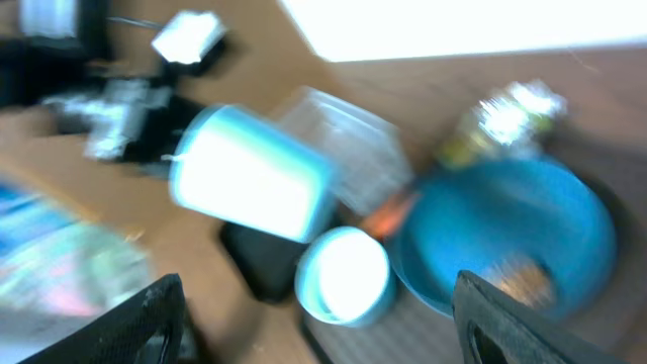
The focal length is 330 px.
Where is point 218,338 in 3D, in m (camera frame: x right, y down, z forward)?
(-0.165, 0.257, 0.531)

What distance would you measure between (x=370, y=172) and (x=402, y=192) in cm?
6.5

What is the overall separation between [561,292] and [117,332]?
13.98 inches

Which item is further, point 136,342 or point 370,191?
point 370,191

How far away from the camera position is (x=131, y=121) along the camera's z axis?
0.224m

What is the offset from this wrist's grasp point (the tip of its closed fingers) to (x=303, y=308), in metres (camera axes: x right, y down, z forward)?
(-0.024, 0.151, 0.378)

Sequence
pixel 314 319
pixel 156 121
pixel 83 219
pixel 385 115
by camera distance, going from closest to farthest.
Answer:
pixel 156 121 → pixel 314 319 → pixel 385 115 → pixel 83 219

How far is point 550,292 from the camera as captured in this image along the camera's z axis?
0.982 feet

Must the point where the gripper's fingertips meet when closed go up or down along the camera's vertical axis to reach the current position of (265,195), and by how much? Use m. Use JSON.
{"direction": "up", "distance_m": 0.026}

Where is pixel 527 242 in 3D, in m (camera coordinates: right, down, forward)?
(0.225, 0.067, 0.354)

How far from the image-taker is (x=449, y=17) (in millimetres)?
626

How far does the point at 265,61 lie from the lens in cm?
98.6

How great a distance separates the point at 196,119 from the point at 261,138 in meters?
0.073

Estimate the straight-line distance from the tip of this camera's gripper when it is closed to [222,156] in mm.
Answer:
117

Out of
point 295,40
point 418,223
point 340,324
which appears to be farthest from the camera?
point 295,40

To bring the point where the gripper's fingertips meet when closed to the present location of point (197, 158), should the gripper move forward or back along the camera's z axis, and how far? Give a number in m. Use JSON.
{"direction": "forward", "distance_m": 0.090}

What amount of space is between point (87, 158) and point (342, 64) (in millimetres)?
739

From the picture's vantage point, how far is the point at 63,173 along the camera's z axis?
80.6cm

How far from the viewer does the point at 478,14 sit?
57.7 cm

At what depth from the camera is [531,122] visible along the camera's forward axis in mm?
402

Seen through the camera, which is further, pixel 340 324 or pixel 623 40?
pixel 623 40

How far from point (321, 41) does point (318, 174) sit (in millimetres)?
911

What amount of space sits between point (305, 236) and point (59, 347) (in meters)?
0.149

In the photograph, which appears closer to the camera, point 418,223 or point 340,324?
point 340,324

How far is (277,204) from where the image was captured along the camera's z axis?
191mm

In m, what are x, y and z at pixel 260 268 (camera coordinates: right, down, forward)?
(-0.107, 0.156, 0.582)

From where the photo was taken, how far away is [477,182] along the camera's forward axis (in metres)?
0.411
